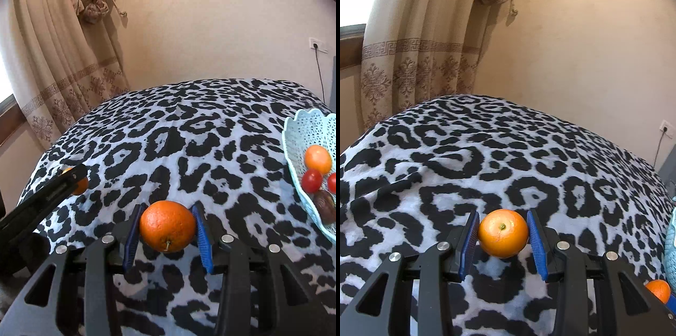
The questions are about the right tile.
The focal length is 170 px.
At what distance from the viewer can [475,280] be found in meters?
0.11

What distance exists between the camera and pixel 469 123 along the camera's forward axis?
29.5 cm

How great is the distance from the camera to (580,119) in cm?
103.5

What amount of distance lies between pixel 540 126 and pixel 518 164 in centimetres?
16.7

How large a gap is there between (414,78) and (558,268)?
62.6 centimetres

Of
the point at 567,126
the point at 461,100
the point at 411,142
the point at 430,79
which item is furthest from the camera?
the point at 430,79

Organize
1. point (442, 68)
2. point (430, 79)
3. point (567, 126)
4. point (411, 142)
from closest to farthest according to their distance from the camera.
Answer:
1. point (411, 142)
2. point (567, 126)
3. point (430, 79)
4. point (442, 68)

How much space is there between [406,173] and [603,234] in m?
0.26

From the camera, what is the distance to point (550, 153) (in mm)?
282

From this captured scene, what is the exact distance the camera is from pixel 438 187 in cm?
17.4

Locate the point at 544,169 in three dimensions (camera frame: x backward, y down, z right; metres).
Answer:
(-0.241, 0.002, 0.053)

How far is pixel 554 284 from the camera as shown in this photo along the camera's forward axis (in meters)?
0.12

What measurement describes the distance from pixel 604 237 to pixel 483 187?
171 millimetres

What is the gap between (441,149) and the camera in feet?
0.70

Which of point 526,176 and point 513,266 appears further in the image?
point 526,176

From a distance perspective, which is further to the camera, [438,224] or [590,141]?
[590,141]

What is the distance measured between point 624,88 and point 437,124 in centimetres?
117.5

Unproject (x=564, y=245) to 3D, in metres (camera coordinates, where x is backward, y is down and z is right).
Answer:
(-0.075, 0.040, 0.030)

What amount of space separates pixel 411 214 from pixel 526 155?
18.4 cm

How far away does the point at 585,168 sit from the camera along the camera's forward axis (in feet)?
0.92

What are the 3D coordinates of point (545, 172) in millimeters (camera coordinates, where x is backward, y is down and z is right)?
(-238, 6, 54)

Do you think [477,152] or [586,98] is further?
[586,98]

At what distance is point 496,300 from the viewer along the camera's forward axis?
4.07 inches
